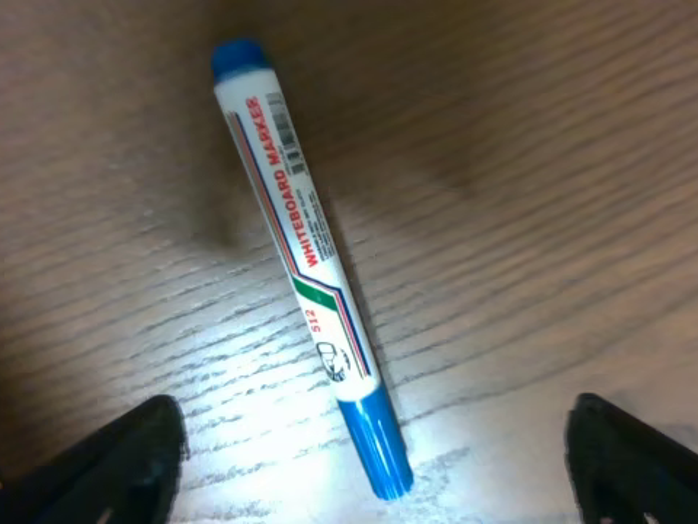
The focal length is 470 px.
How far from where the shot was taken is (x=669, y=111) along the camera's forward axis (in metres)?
0.14

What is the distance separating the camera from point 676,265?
0.15m

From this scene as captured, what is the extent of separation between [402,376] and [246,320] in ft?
0.17

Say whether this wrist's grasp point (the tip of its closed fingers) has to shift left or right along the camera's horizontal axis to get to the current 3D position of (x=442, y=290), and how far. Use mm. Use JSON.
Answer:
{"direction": "right", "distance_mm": 25}

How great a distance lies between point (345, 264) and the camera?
14.3 cm

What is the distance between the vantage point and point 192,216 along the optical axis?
0.14 metres

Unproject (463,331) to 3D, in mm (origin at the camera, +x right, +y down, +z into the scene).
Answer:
(37, 22, 150)

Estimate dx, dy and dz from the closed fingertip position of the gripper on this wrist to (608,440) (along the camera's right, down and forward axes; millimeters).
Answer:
(39, -4, -18)

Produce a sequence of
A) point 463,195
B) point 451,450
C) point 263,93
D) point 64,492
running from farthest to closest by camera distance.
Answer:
point 451,450 → point 463,195 → point 263,93 → point 64,492

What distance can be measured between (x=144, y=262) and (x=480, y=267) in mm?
101

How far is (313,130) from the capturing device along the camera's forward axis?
5.24 inches

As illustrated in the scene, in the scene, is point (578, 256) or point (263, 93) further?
point (578, 256)

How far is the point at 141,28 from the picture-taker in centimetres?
12.5

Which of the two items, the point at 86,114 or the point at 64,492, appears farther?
the point at 86,114

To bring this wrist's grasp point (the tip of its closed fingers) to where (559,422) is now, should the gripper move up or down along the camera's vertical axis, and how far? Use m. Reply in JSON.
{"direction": "down", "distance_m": 0.022}

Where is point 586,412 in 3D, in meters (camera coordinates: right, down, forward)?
(0.044, 0.028, 0.085)

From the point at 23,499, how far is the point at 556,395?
149mm

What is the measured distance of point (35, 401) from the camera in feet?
0.49

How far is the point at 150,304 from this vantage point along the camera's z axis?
5.64 inches

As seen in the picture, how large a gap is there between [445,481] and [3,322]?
149 mm

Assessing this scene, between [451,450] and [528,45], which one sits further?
[451,450]

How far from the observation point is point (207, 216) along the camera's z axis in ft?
0.45

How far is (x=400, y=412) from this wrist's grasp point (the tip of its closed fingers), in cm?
6.5

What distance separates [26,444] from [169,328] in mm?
60

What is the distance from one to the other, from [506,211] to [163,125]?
0.10 m

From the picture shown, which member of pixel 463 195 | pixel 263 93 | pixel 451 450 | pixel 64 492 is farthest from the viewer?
pixel 451 450

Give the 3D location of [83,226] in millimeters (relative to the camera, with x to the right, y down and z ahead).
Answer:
(-75, -10, 137)
